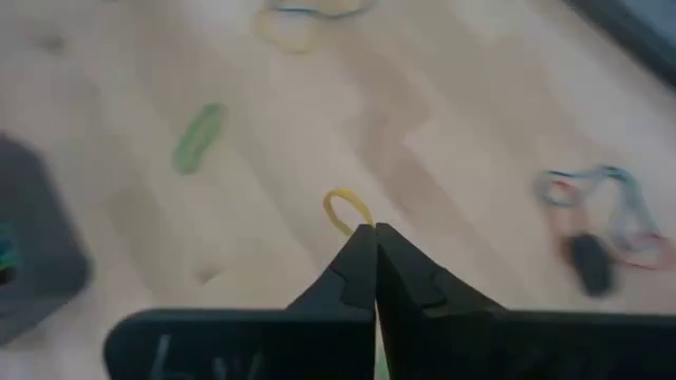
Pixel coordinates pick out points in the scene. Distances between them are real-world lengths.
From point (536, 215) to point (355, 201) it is 163 millimetres.
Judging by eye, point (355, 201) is 323 millimetres from the camera.
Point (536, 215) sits 307 millimetres from the camera.
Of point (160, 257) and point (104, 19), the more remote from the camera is point (104, 19).
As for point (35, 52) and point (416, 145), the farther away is point (35, 52).
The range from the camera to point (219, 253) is 318 millimetres.
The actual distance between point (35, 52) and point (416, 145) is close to 449 millimetres.
